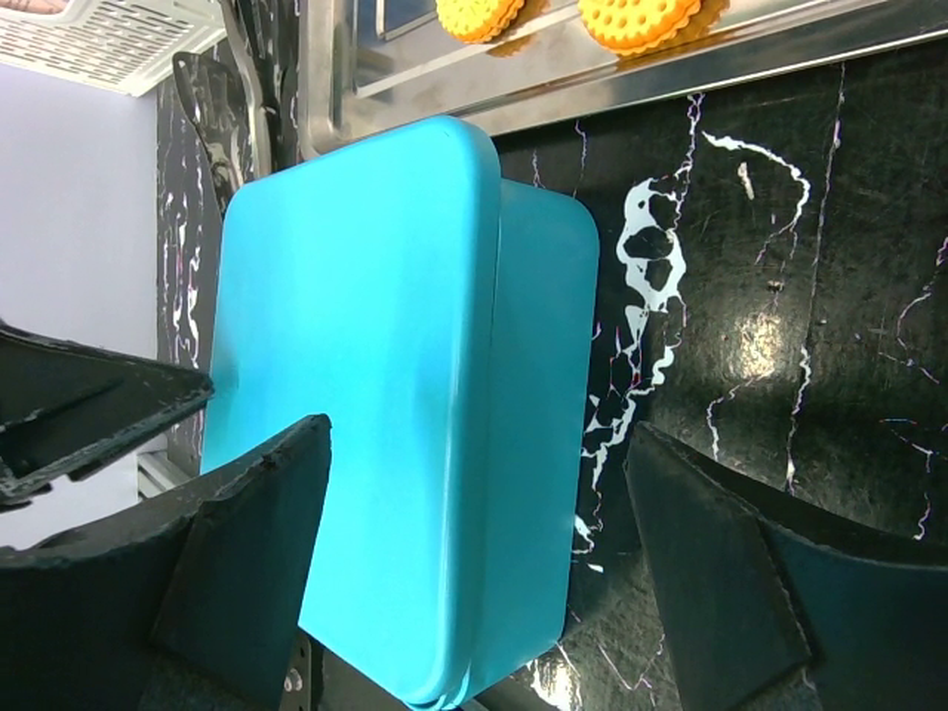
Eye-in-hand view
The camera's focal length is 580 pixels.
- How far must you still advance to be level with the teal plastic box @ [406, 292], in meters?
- 0.050 meters
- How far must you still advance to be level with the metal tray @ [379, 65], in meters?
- 0.225 meters
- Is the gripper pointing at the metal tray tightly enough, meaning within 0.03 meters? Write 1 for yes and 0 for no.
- 0
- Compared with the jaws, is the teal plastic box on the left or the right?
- left
